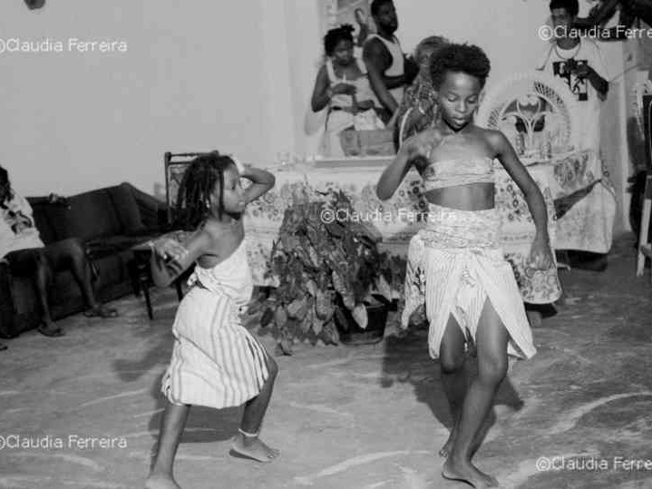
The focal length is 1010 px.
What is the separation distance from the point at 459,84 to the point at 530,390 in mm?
1812

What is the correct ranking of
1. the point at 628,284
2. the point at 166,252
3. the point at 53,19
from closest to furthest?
the point at 166,252 → the point at 628,284 → the point at 53,19

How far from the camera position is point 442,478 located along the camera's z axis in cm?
400

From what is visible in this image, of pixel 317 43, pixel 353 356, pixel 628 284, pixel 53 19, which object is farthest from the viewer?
pixel 317 43

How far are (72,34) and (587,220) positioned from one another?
181 inches

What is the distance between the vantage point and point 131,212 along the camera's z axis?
8.78 metres

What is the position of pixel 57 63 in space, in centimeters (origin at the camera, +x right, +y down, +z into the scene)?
(-226, -153, 855)

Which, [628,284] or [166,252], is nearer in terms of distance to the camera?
[166,252]

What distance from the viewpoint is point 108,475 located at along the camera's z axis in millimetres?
4361

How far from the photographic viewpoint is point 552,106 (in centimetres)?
714

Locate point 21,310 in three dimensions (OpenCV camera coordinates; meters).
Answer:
(-2.15, 0.47, 7.16)

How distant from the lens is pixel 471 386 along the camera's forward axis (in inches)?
150

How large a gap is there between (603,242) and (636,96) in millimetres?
1559

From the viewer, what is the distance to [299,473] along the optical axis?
4.20m

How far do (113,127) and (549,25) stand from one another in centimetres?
394

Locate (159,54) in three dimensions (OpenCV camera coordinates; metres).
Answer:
(-1.56, -1.78, 9.52)

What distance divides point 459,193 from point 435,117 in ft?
7.94

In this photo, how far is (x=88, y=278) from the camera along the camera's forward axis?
7.53 meters

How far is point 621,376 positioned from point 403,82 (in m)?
4.47

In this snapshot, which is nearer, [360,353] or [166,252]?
[166,252]

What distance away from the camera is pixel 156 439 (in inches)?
187

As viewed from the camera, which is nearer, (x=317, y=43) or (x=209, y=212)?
(x=209, y=212)

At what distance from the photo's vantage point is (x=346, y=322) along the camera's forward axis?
6089 millimetres
